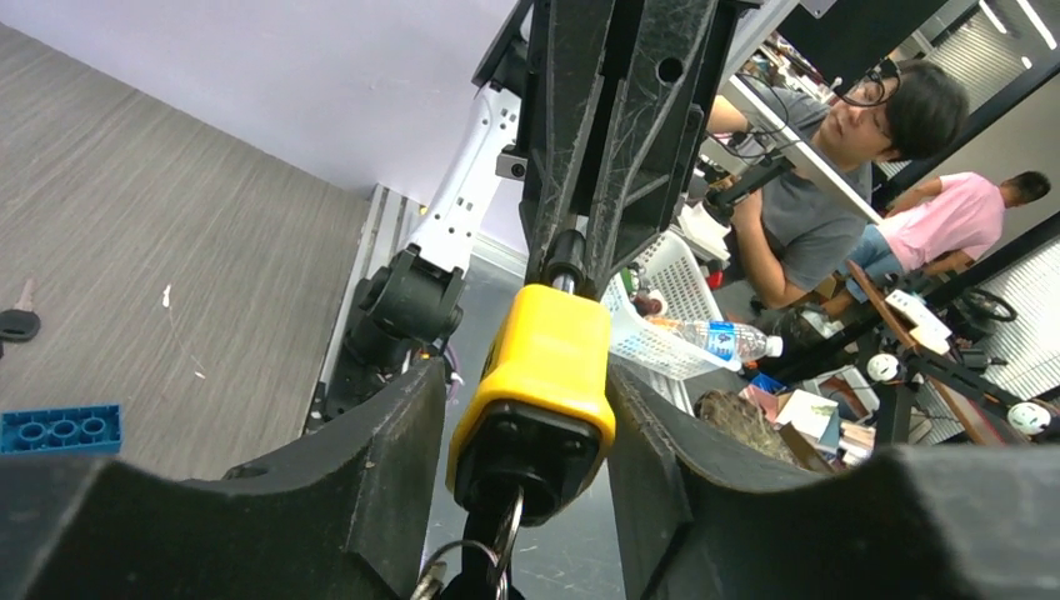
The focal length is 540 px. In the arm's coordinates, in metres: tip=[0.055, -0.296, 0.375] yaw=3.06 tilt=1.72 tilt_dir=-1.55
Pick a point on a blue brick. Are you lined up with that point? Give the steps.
Blue brick: pixel (60, 430)
Where the gripper would land, going straight down: (518, 367)
Offset right in the image ≈ -0.167 m
Offset up in the image ≈ 0.128 m, after correcting for the viewing angle (in raw pixels, the point is below the landing spot)
Image right, in the arm's axes = (cos(yaw), sin(yaw)) = (cos(3.06), sin(3.06)) = (-0.997, 0.082)
Image up, in the arm's axes = (-sin(yaw), cos(yaw)) = (-0.082, -0.997)
Move = offset right × image right + offset up × image up = -0.167 × (-0.997, 0.082) + 0.128 × (-0.082, -0.997) = (0.156, -0.141) m
New position = tip + move = (0.055, -0.296) + (0.156, -0.141) = (0.211, -0.437) m
Distance to move = √(0.156² + (-0.141)²) = 0.210 m
Lined up (within 0.02 m)? 0.210 ≥ 0.02, so no
